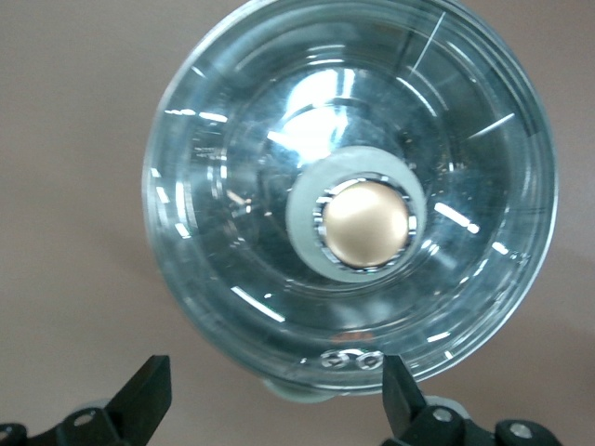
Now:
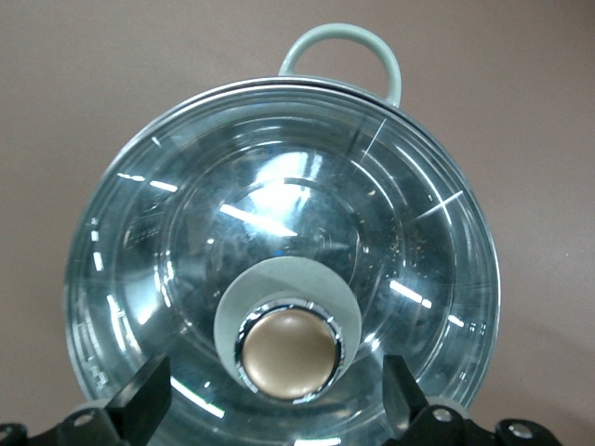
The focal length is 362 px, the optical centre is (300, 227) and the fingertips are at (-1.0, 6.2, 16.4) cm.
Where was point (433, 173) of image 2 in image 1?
[497, 79]
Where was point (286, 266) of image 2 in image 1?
[353, 153]
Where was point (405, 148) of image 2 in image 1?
[465, 48]
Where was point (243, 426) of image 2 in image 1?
[304, 326]
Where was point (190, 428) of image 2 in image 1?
[256, 328]
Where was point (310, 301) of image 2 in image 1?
[382, 176]
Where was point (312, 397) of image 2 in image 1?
[391, 264]
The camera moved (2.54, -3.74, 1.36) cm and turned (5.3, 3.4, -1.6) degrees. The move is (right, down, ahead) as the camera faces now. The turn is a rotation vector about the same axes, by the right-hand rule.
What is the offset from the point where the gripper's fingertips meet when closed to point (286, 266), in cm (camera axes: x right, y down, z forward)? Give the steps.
Same point in image 1: (353, 153)
Lens distortion: small
Corrected for the turn = (353, 153) rotated by (-5.3, -3.4, 1.6) degrees = (332, 189)
Shift in y = 189 − 266 = -77 px
Pixels from centre = 189 − 227 = -38 px
Depth = (focal length × move down − pixels from centre × move ahead) ÷ shift = (362 × (-3.74) − (-38) × 1.36) ÷ (-77) = (-1353.88 − (-51.68)) ÷ (-77) = -1302.2 ÷ (-77) = 16.9 cm
Right of the camera = (x − centre x) × depth ÷ focal length = (286 − 300) × 16.9 ÷ 362 = -0.7 cm
Down from the camera = (y − centre y) × depth ÷ focal length = (266 − 227) × 16.9 ÷ 362 = 1.8 cm
Offset = (right, down, depth) − fingertips = (-0.7, 1.8, 16.9) − (-1.0, 6.2, 16.4) = (0.3, -4.4, 0.5) cm
Between the fingers? no
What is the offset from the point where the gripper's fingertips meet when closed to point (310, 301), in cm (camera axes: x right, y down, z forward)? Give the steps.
Same point in image 1: (382, 176)
Lens distortion: small
Corrected for the turn = (382, 176) rotated by (-5.3, -3.4, 1.6) degrees = (360, 212)
Shift in y = 212 − 301 = -89 px
Pixels from centre = 212 − 227 = -15 px
Depth = (focal length × move down − pixels from centre × move ahead) ÷ shift = (362 × (-3.74) − (-15) × 1.36) ÷ (-89) = (-1353.88 − (-20.4)) ÷ (-89) = -1333.48 ÷ (-89) = 15.0 cm
Right of the camera = (x − centre x) × depth ÷ focal length = (310 − 300) × 15.0 ÷ 362 = 0.4 cm
Down from the camera = (y − centre y) × depth ÷ focal length = (301 − 227) × 15.0 ÷ 362 = 3.1 cm
Offset = (right, down, depth) − fingertips = (0.4, 3.1, 15.0) − (-1.0, 6.2, 16.4) = (1.4, -3.1, -1.4) cm
Between the fingers? no
